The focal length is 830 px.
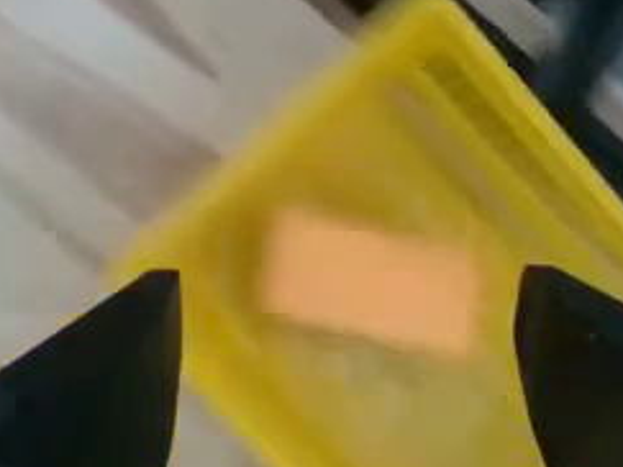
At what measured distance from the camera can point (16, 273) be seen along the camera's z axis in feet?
0.78

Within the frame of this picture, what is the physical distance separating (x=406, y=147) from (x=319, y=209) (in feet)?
0.11

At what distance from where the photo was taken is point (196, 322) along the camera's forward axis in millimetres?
237

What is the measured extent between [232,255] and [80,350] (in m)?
0.16

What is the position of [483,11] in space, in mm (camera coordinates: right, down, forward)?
(53, -70, 257)

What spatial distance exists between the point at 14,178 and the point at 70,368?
178 millimetres

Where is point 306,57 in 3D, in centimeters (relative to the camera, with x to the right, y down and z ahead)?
(-0.2, -5.6, 26.1)

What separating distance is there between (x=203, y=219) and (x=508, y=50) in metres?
0.12

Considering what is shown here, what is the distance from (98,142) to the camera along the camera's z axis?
24.5 cm

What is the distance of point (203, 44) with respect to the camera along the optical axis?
253 mm

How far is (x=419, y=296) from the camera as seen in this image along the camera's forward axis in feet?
0.78

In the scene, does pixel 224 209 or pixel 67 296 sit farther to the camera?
pixel 67 296

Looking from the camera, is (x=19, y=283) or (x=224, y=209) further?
(x=19, y=283)

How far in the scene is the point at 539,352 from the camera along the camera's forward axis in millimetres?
98

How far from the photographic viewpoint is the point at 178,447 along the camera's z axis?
0.25 m

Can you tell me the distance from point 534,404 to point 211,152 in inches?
6.65

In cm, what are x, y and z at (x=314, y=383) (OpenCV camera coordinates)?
(0.0, 4.4, 25.0)

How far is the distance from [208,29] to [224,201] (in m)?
0.08

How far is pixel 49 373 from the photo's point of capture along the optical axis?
2.96 inches

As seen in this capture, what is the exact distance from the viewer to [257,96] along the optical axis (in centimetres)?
25.7

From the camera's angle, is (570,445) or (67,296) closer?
(570,445)

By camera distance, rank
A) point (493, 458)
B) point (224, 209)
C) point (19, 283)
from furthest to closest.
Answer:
point (493, 458)
point (19, 283)
point (224, 209)

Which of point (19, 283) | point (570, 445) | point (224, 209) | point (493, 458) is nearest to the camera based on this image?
point (570, 445)
